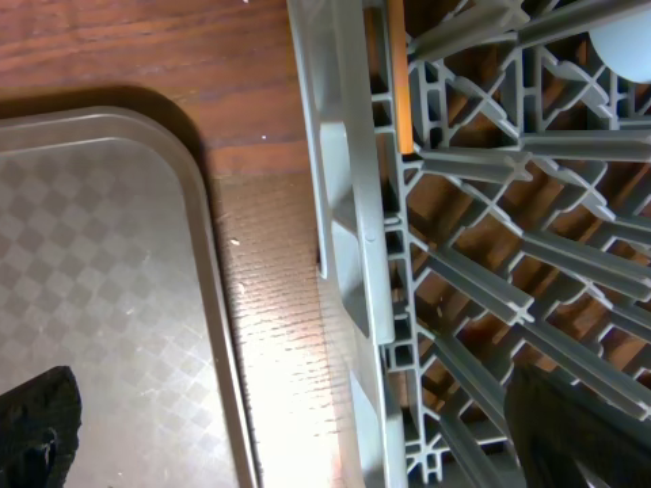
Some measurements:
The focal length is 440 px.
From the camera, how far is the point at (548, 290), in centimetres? About 27 cm.
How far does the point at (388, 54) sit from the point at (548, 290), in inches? It's about 6 in.
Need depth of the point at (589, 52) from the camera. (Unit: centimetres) The point at (589, 52) sits about 22 cm away.
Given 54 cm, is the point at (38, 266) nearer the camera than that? Yes.
